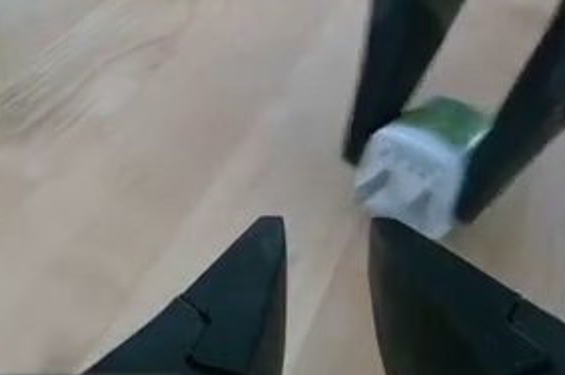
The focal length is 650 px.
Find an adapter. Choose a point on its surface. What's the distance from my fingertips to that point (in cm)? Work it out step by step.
Where the fingertips would meet: pixel (324, 240), depth: about 11.0 cm
Adapter: pixel (422, 162), depth: about 16.8 cm
Ahead = object depth - fingertip depth = 16.8 - 11.0 = 5.8 cm
Right of the fingertips: about 3.1 cm
Down from the fingertips: about -1.0 cm
Distance = sqrt(ahead^2 + right^2 + down^2) = sqrt(5.8^2 + 3.1^2 + (-1.0)^2) = 6.7 cm
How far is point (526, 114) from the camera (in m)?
0.156
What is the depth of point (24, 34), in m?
0.264
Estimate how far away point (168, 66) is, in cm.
25.3
